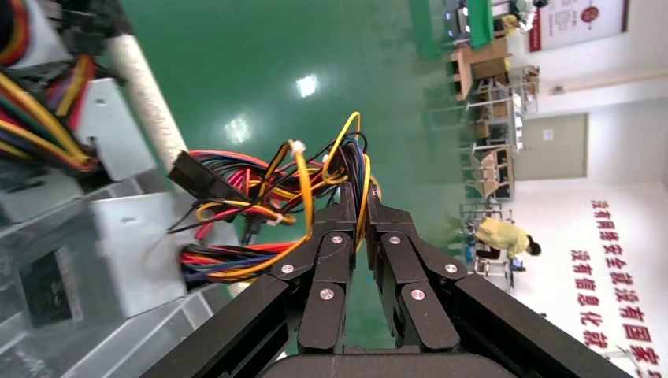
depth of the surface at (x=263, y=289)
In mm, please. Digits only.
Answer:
94
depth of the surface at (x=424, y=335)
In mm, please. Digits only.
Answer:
77
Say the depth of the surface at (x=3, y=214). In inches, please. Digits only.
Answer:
7.2
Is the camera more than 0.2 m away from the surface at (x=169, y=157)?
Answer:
yes
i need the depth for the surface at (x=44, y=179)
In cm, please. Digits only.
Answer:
19.2
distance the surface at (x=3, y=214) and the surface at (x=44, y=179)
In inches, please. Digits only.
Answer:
1.0
